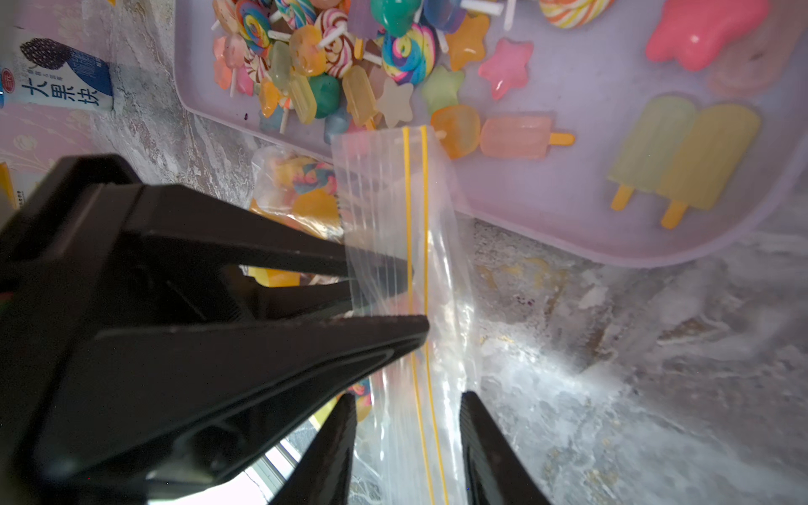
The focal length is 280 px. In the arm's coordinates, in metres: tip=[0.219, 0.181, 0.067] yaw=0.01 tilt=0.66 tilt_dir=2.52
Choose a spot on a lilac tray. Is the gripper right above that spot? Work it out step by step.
Lilac tray: pixel (596, 81)
Spot straight below the gripper: (467, 343)
Offset right in the picture ≈ 0.049 m
Offset up in the picture ≈ 0.107 m
Picture right, in the arm's axes = (cos(yaw), sin(yaw)) = (cos(0.01), sin(0.01)) = (1.000, 0.010)
Picture up, in the arm's axes = (-sin(yaw), cos(yaw)) = (-0.010, 1.000)
Move = offset right * picture right + offset up * picture up = 0.049 * (1.000, 0.010) + 0.107 * (-0.010, 1.000) = (0.048, 0.107) m
Target = tip + move = (0.219, 0.181) + (0.048, 0.107) = (0.267, 0.288) m
Distance to move = sqrt(0.048^2 + 0.107^2) = 0.117 m
Lined up (within 0.02 m)? 0.117 >= 0.02, so no
